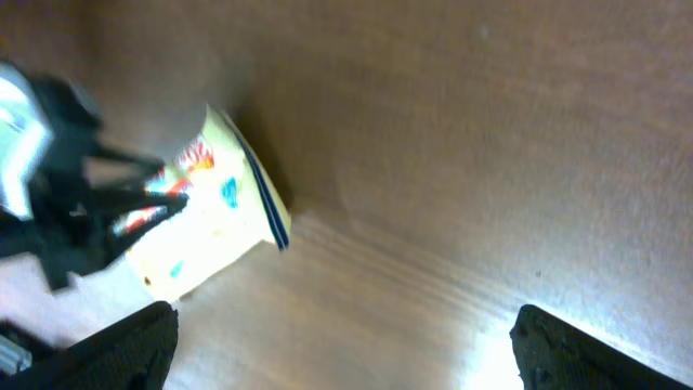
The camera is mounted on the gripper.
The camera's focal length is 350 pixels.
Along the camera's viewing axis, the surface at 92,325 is 0.462 m out.
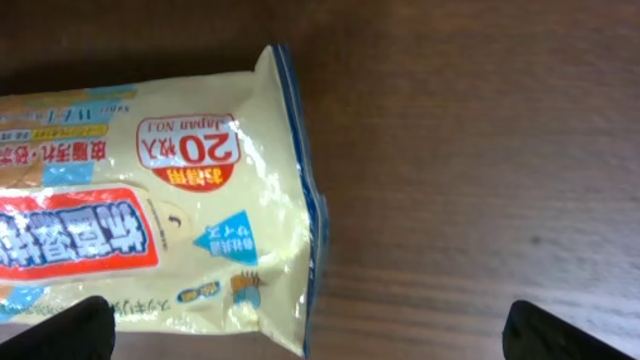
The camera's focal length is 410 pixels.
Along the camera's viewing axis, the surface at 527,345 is 0.087 m out.
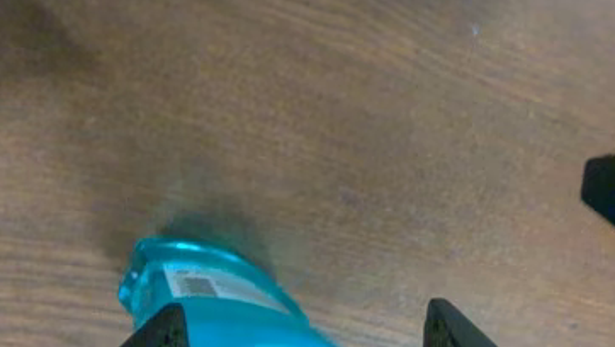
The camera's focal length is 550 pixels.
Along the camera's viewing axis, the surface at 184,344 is 0.094 m out.
